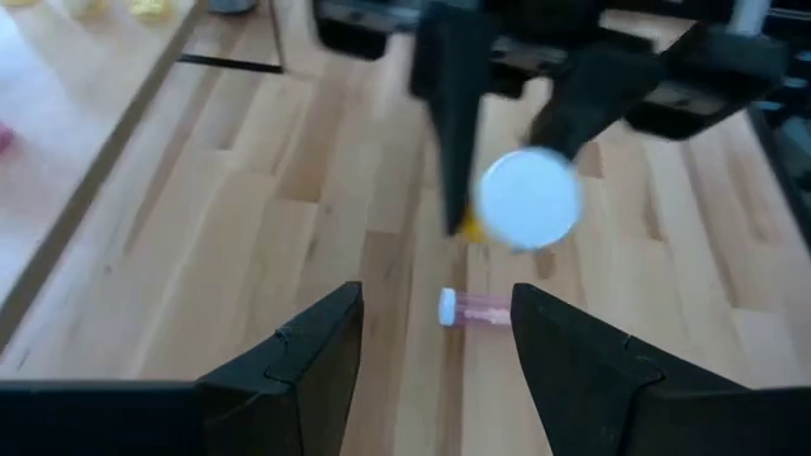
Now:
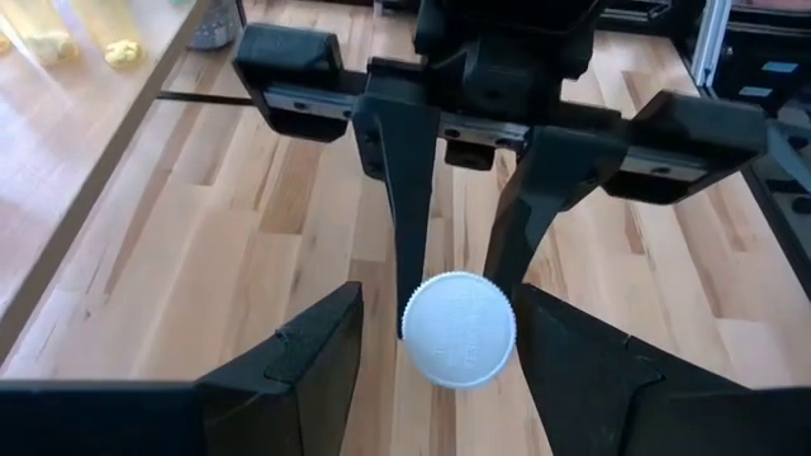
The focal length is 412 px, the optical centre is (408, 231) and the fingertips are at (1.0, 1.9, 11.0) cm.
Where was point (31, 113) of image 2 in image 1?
[60, 62]
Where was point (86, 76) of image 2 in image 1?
[114, 27]
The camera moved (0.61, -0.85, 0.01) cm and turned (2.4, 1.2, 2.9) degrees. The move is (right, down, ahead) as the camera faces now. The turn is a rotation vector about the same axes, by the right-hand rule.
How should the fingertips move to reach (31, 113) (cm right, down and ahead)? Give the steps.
In image 1: (60, 62)
Lens distortion: small
Without the rotation = (60, 62) rotated by (-2.4, -1.2, -2.9) degrees = (43, 97)
Shift in y = 97 - 113 = -16 px
Pixels from centre = 97 - 231 = -134 px
Depth = (focal length * move down - pixels from centre * move ahead) / shift = (412 * (-0.85) - (-134) * 0.01) / (-16) = (-350.2 - (-1.34)) / (-16) = -348.86 / (-16) = 21.8 cm
Right of the camera ≈ -20.2 cm
Down from the camera ≈ -6.3 cm
Offset = (right, down, depth) - fingertips = (-20.2, -6.3, 21.8) - (1.0, 1.9, 11.0) = (-21.2, -8.2, 10.8) cm
Between the fingers? no
